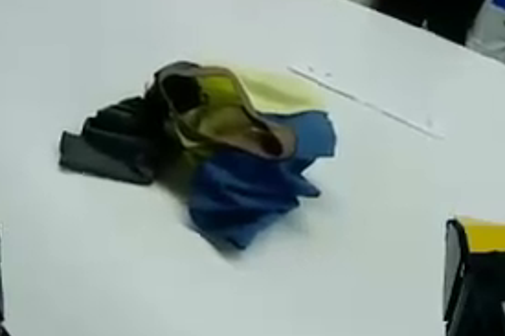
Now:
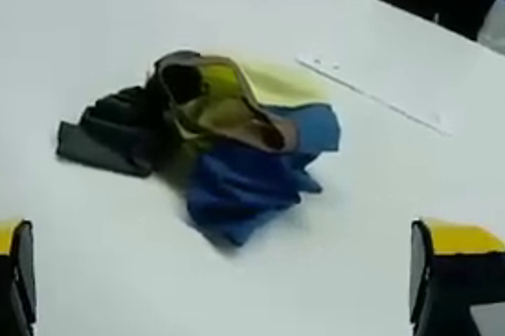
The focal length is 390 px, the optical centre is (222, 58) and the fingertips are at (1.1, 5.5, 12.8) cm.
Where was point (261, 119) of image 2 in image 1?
[259, 127]
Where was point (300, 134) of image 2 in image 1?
[297, 141]
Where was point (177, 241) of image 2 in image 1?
[180, 246]
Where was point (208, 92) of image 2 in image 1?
[207, 102]
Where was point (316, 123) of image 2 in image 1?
[313, 130]
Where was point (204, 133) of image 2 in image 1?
[205, 141]
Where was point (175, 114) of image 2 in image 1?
[176, 124]
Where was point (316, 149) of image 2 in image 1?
[313, 155]
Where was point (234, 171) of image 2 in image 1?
[235, 177]
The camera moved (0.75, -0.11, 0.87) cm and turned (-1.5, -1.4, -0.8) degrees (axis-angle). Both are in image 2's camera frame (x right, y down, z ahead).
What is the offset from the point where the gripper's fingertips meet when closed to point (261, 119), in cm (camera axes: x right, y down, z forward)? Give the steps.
In image 1: (259, 127)
Lens distortion: small
With the camera's turn undone = (259, 127) rotated by (1.5, 1.4, 0.8) degrees = (268, 117)
Shift in x = 268 - 261 = 7 px, too small to triangulate
Depth by eye: about 35.3 cm
Right of the camera: about 3.5 cm
Down from the camera: about 5.7 cm
Offset = (right, down, depth) - fingertips = (3.5, 5.7, 35.3) - (1.1, 5.5, 12.8) = (2.4, 0.2, 22.5) cm
If I closed now, would that point be between the fingertips? no
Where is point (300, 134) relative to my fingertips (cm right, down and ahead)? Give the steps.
In image 1: (297, 141)
Lens distortion: small
With the camera's turn undone = (297, 141) rotated by (1.5, 1.4, 0.8) degrees = (305, 132)
Shift in x = 305 - 300 = 5 px, too small to triangulate
Depth by eye: about 34.8 cm
Right of the camera: about 7.1 cm
Down from the camera: about 7.1 cm
Offset = (right, down, depth) - fingertips = (7.1, 7.1, 34.8) - (1.1, 5.5, 12.8) = (6.0, 1.6, 22.0) cm
If I closed now, would that point be between the fingertips? no
